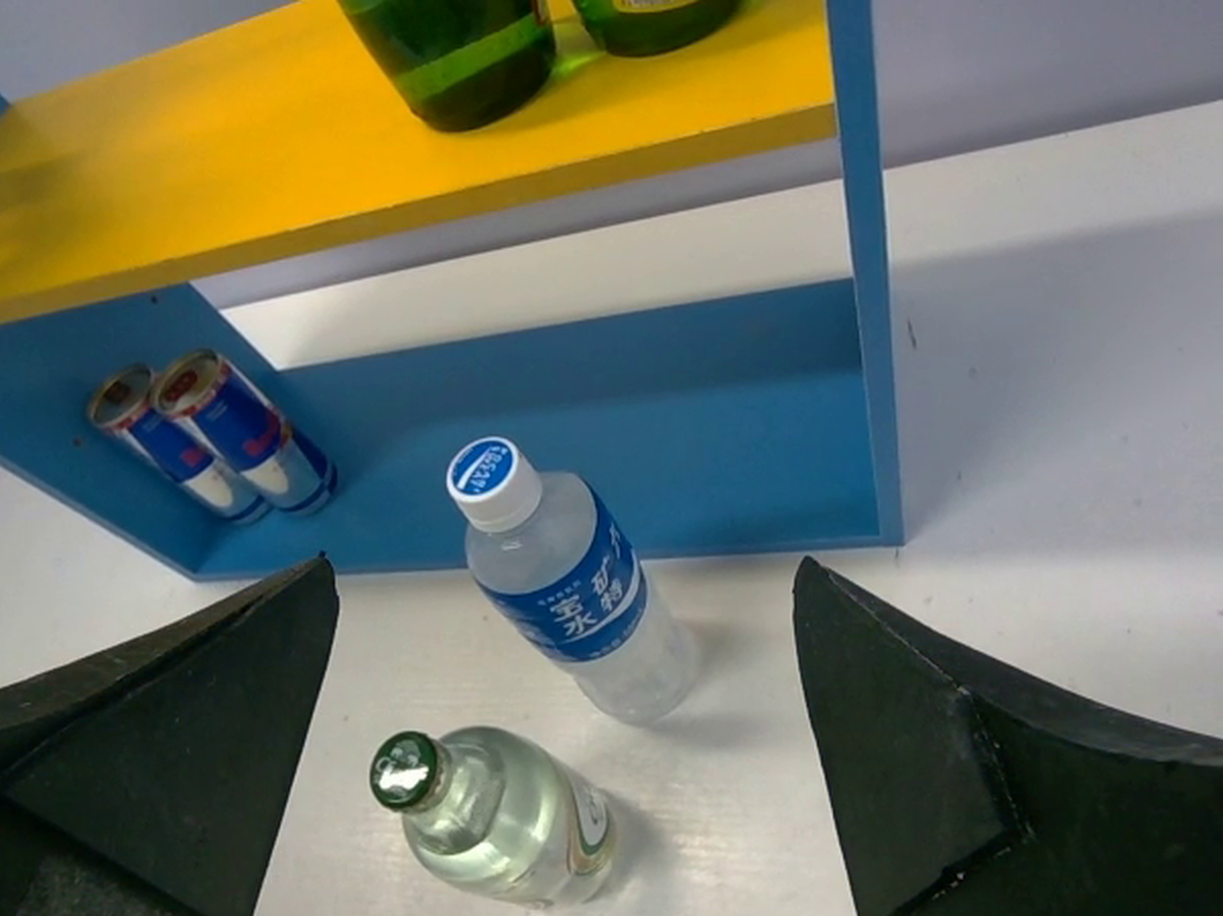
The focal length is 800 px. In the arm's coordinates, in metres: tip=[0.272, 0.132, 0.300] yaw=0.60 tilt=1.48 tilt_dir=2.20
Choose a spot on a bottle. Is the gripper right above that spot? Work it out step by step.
Bottle: at (547, 553)
Where the gripper would land: (804, 853)
Gap right in the image ≈ -0.060 m
Gap up in the image ≈ 0.082 m
Image right, in the arm's axes = (cos(yaw), sin(yaw)) = (cos(0.60), sin(0.60)) = (0.825, 0.565)
Image up, in the arm's axes = (-sin(yaw), cos(yaw)) = (-0.565, 0.825)
Move = gap right · image right + gap up · image up = -0.060 · (0.825, 0.565) + 0.082 · (-0.565, 0.825) = (-0.096, 0.034) m
Goal = tip + move = (0.272, 0.132) + (-0.096, 0.034) = (0.176, 0.166) m
Length of the move = √((-0.096)² + 0.034²) = 0.102 m
Lined up (within 0.02 m)? 0.102 ≥ 0.02, so no
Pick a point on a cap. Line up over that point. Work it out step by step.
Cap: at (494, 482)
Where the gripper would land: (804, 853)
Gap right in the image ≈ -0.065 m
Gap up in the image ≈ 0.093 m
Image right, in the arm's axes = (cos(yaw), sin(yaw)) = (cos(0.60), sin(0.60)) = (0.825, 0.565)
Image up, in the arm's axes = (-sin(yaw), cos(yaw)) = (-0.565, 0.825)
Move = gap right · image right + gap up · image up = -0.065 · (0.825, 0.565) + 0.093 · (-0.565, 0.825) = (-0.106, 0.040) m
Goal = tip + move = (0.272, 0.132) + (-0.106, 0.040) = (0.166, 0.172) m
Length of the move = √((-0.106)² + 0.040²) = 0.113 m
Lined up to begin with (within 0.02 m)? 0.113 ≥ 0.02, so no
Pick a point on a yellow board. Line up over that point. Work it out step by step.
Yellow board: at (254, 143)
Where the gripper would land: (804, 853)
Gap right in the image ≈ -0.157 m
Gap up in the image ≈ 0.245 m
Image right, in the arm's axes = (cos(yaw), sin(yaw)) = (cos(0.60), sin(0.60)) = (0.825, 0.565)
Image up, in the arm's axes = (-sin(yaw), cos(yaw)) = (-0.565, 0.825)
Move = gap right · image right + gap up · image up = -0.157 · (0.825, 0.565) + 0.245 · (-0.565, 0.825) = (-0.268, 0.113) m
Goal = tip + move = (0.272, 0.132) + (-0.268, 0.113) = (0.004, 0.245) m
Length of the move = √((-0.268)² + 0.113²) = 0.291 m
Lined up to begin with (within 0.02 m)? 0.291 ≥ 0.02, so no
